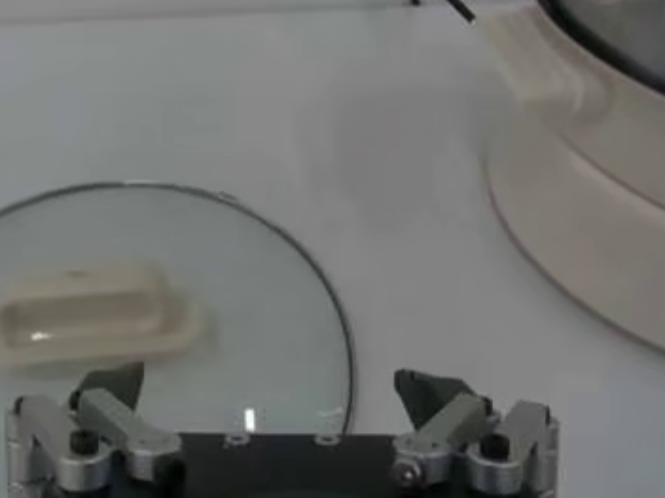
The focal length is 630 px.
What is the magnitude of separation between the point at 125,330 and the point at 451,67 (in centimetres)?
39.9

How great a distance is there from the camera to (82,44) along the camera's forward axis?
0.555 m

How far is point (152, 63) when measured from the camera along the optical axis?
1.779ft

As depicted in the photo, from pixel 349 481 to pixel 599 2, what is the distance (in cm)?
26.7

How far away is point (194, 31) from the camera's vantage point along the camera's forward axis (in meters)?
0.586

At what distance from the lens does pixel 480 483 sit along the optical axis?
0.157 m

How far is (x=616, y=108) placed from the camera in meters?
0.326

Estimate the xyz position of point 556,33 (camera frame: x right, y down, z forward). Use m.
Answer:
(0.115, -0.113, 0.342)

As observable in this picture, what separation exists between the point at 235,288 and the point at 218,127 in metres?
0.169

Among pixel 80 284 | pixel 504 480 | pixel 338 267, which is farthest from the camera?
pixel 338 267

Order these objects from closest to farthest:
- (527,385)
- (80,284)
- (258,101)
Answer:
1. (80,284)
2. (527,385)
3. (258,101)

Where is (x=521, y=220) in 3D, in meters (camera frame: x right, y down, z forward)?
(0.120, -0.019, 0.423)

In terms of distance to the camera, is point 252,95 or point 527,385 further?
point 252,95

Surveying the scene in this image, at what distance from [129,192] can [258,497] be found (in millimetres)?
320

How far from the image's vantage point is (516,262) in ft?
1.397

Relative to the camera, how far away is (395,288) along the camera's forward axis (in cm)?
40.0

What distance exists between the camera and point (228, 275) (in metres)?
0.382

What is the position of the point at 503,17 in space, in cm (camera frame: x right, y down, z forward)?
(9.8, -13.5, 37.7)

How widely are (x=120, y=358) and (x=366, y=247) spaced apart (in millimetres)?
179

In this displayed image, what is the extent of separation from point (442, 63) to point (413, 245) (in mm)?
233

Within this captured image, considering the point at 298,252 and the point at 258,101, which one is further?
the point at 258,101

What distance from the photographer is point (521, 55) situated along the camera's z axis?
348 millimetres
